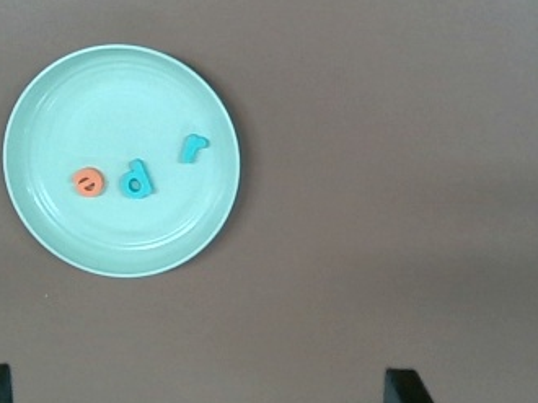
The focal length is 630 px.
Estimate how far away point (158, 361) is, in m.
0.589
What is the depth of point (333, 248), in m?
0.561
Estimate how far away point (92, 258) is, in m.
0.553
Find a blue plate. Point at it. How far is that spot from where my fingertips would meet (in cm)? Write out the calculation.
Where the fingertips would meet: pixel (203, 382), depth ~ 16.4 cm
Blue plate: pixel (116, 105), depth ~ 53.8 cm
Forward = object depth - fingertip depth = 53.8 - 16.4 = 37.4 cm
Right of the fingertips ~ -9.9 cm
Down from the fingertips ~ -10.0 cm
Straight-line distance = sqrt(forward**2 + right**2 + down**2) = sqrt(37.4**2 + (-9.9)**2 + (-10.0)**2) = 40.0 cm
